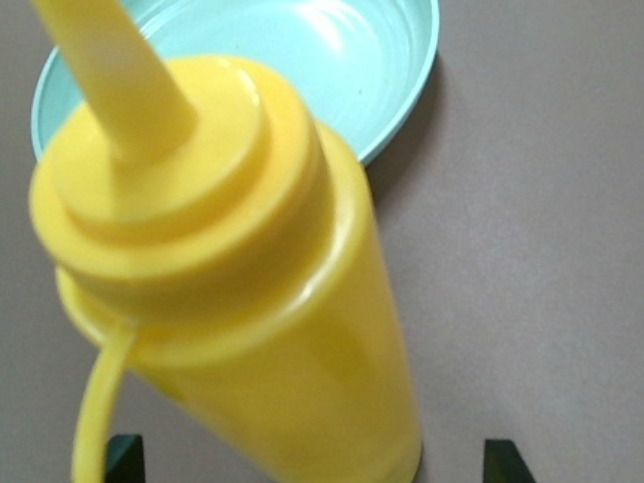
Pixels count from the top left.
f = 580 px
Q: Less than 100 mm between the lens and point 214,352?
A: yep
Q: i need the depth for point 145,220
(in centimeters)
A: about 7.6 cm
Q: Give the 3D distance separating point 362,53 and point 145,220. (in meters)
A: about 0.224 m
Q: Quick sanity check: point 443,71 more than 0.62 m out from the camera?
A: nope
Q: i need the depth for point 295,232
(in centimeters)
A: about 8.1 cm
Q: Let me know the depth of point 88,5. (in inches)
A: about 2.6 in
